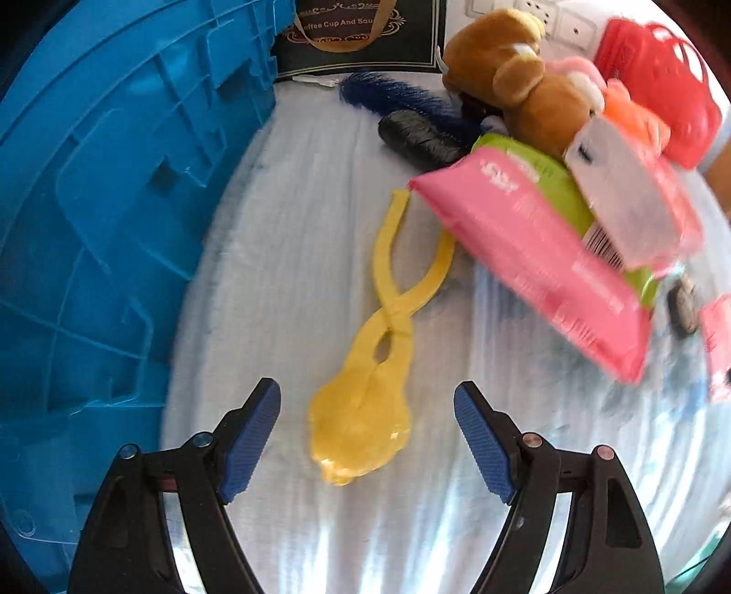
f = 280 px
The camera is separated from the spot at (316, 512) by 0.14 m.
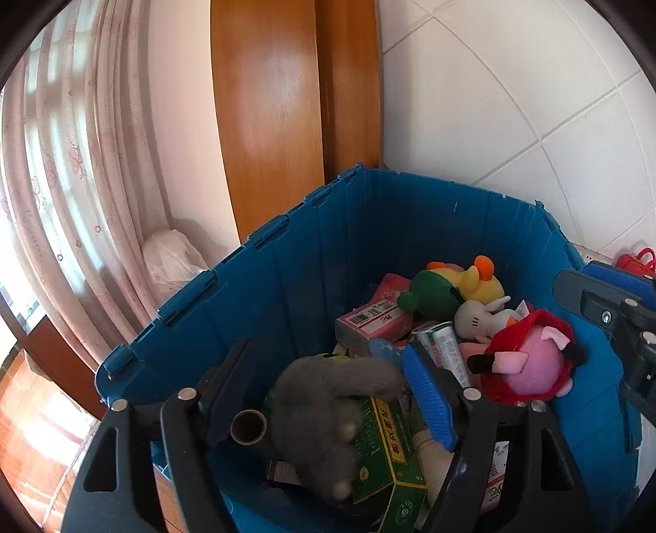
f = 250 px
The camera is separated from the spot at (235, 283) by 0.22 m.
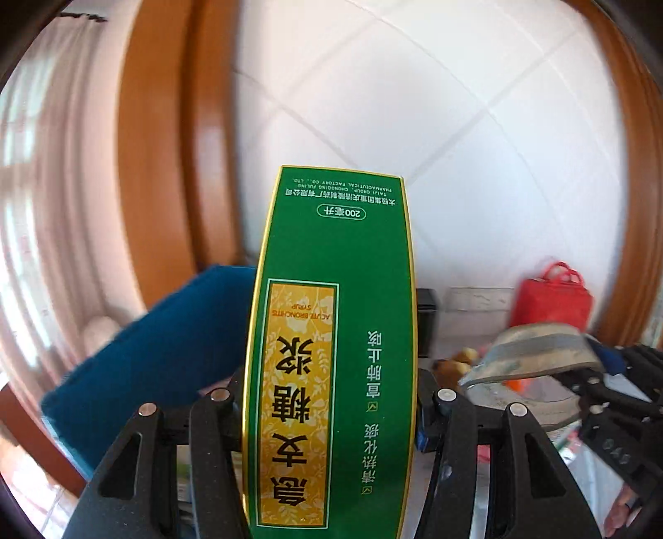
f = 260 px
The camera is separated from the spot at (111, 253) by 0.95 m.
